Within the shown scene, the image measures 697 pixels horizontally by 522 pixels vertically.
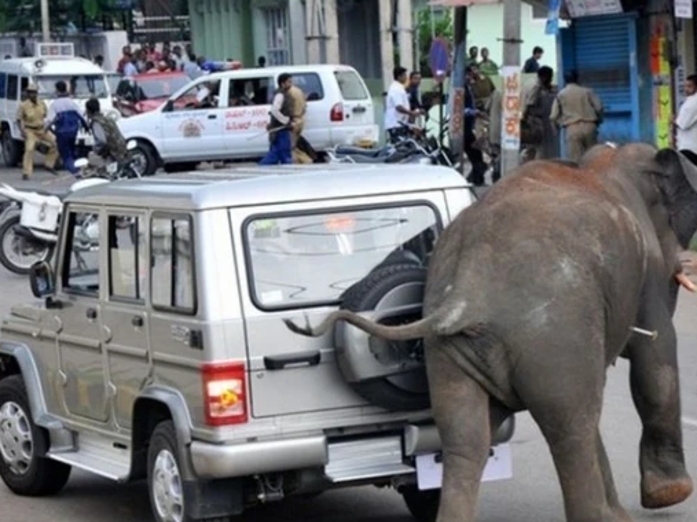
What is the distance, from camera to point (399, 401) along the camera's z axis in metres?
7.45

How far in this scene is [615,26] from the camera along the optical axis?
2416 cm

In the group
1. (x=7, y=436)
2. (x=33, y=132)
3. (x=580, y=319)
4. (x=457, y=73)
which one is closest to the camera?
(x=580, y=319)

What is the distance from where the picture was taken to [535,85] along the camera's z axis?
81.1ft

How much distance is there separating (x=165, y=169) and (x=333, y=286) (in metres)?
24.0

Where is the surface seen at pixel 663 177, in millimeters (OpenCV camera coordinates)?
(1434, -379, 8266)

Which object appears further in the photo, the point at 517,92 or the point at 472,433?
the point at 517,92

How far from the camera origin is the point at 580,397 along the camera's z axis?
6.99 m

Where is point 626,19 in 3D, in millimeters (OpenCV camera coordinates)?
(3650, -3171, 23849)

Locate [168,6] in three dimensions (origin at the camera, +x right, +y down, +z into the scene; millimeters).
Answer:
(-5880, -8327, 59155)

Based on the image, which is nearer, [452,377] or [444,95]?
[452,377]

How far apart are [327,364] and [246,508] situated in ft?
4.33

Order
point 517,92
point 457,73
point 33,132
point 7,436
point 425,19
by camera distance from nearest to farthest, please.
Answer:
1. point 7,436
2. point 517,92
3. point 457,73
4. point 33,132
5. point 425,19

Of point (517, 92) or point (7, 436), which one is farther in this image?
point (517, 92)

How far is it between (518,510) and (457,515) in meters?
1.89

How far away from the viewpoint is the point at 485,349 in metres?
6.94

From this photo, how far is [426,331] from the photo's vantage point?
694 centimetres

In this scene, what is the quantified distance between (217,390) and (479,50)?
35516mm

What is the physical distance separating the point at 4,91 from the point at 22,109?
15.3 ft

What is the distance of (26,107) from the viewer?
3241cm

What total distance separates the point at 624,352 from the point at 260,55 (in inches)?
1581

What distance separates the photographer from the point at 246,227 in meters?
7.53

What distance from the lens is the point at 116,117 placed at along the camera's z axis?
31165mm
